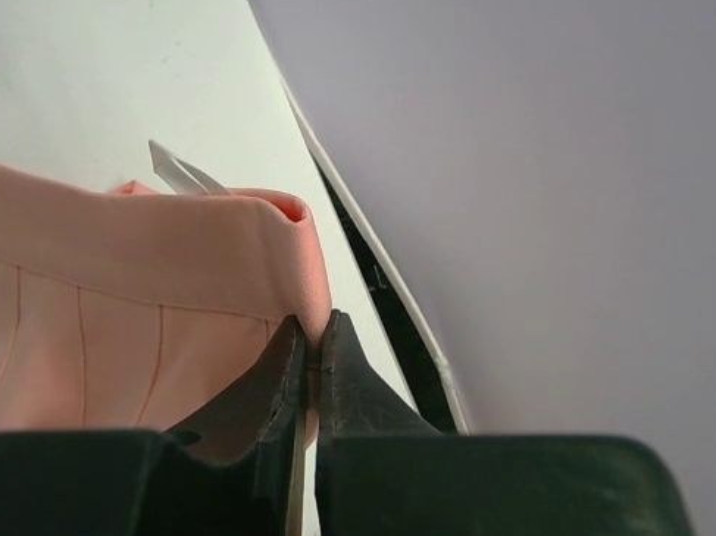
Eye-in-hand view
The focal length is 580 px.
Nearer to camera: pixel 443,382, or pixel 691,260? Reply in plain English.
The closer one is pixel 691,260.
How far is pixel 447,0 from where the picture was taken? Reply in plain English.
Its depth is about 534 millimeters.
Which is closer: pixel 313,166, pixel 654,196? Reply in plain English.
Pixel 654,196, it seems.
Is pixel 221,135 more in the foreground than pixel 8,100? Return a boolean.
false
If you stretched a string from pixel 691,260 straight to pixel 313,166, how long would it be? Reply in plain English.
Estimated: 386 millimeters.
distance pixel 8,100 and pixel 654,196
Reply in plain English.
Around 533 millimeters.
